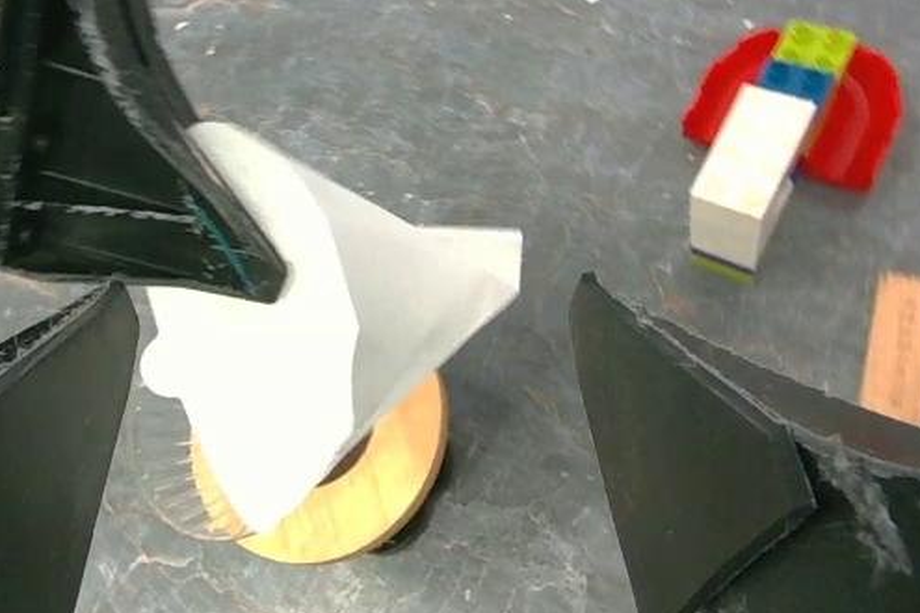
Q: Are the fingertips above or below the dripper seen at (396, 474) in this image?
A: above
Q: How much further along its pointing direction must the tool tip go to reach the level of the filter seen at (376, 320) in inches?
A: approx. 0.8 inches
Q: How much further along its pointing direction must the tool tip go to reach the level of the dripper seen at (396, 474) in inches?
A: approx. 1.7 inches
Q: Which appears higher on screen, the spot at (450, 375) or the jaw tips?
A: the jaw tips
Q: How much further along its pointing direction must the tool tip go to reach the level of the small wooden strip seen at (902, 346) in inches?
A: approx. 3.8 inches
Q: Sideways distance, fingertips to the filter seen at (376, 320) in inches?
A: right: 0.2 inches
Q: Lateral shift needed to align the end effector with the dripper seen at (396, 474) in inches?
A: right: 0.7 inches
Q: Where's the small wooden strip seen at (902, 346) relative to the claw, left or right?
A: right
